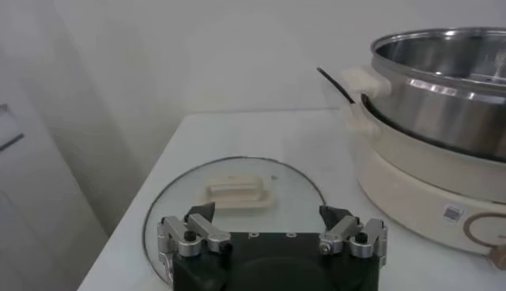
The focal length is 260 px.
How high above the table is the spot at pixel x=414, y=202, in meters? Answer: 0.055
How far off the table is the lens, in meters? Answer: 0.326
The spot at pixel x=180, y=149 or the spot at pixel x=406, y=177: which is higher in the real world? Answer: spot at pixel x=406, y=177
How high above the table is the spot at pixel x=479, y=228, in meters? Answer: 0.055
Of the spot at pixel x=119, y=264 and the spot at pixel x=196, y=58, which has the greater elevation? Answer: spot at pixel x=196, y=58
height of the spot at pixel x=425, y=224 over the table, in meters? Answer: 0.031
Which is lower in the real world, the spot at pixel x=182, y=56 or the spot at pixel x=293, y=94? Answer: spot at pixel x=293, y=94
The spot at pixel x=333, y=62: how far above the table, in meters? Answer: 0.124
